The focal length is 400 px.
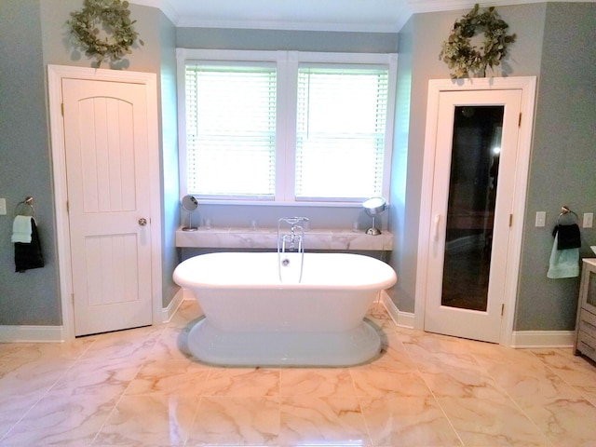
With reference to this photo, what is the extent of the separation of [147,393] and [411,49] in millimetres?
3123

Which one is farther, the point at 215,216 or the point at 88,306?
the point at 215,216

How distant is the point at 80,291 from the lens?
3.12 metres

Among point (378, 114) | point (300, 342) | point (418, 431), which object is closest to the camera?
point (418, 431)

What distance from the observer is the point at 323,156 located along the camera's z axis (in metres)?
3.85

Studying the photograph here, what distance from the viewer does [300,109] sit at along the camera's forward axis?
377 centimetres

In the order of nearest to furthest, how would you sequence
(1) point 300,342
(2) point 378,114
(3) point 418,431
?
1. (3) point 418,431
2. (1) point 300,342
3. (2) point 378,114

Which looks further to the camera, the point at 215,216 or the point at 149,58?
the point at 215,216

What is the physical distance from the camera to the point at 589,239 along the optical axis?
2990mm

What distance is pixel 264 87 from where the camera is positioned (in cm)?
373

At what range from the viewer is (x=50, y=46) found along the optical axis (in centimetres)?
279

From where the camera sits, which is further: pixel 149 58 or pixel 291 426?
pixel 149 58

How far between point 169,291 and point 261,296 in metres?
1.26

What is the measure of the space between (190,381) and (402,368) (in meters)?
1.43

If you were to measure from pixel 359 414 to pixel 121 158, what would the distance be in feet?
8.17

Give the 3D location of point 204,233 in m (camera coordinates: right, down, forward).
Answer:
(-0.87, 0.09, 3.69)

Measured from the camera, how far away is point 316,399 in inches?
94.0

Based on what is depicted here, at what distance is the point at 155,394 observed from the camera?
2.41 metres

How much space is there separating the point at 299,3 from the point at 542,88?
194cm

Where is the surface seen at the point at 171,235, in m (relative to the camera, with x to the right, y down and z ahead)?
(-1.13, 0.10, 3.58)

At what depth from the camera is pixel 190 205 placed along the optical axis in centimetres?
369

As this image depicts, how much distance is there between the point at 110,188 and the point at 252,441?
7.01 feet

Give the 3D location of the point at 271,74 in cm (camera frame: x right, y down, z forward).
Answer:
(-25, -139, 371)
